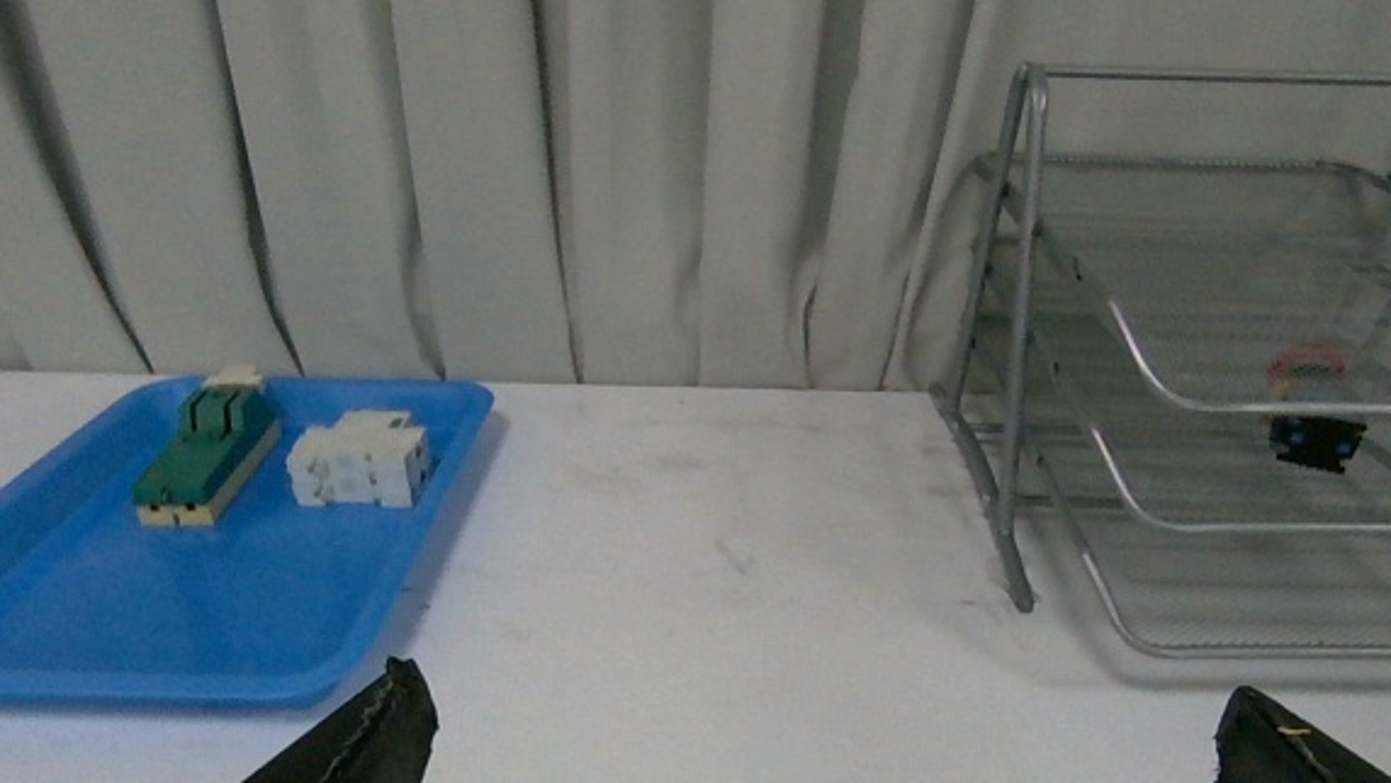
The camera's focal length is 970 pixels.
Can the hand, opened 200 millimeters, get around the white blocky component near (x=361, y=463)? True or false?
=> true
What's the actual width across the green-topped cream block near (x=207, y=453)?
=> approximately 57 millimeters
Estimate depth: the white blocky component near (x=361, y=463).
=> approximately 585 millimeters
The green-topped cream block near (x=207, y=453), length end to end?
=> approximately 113 millimeters
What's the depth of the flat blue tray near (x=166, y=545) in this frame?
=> approximately 573 millimeters
